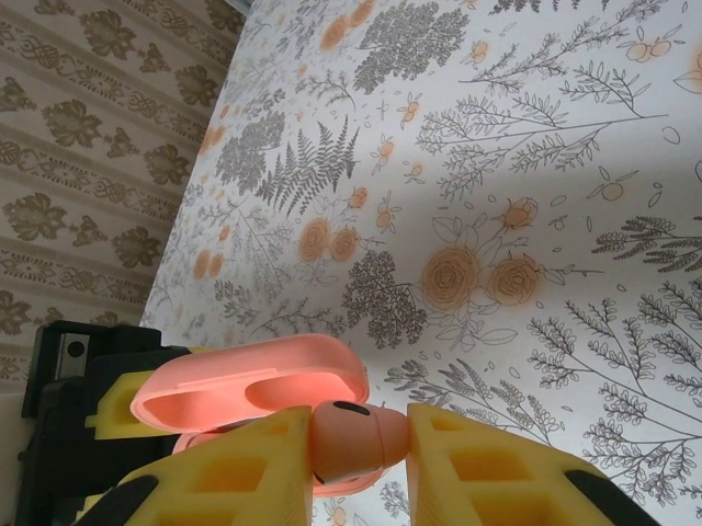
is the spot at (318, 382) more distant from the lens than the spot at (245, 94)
no

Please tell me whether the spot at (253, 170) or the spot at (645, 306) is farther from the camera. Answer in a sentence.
Of the two, the spot at (253, 170) and the spot at (645, 306), the farther is the spot at (253, 170).

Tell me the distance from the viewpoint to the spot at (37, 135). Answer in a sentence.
The spot at (37, 135) sits 22.7 inches from the camera.

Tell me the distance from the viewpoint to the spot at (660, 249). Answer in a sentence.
The spot at (660, 249) is at a depth of 7.3 inches.

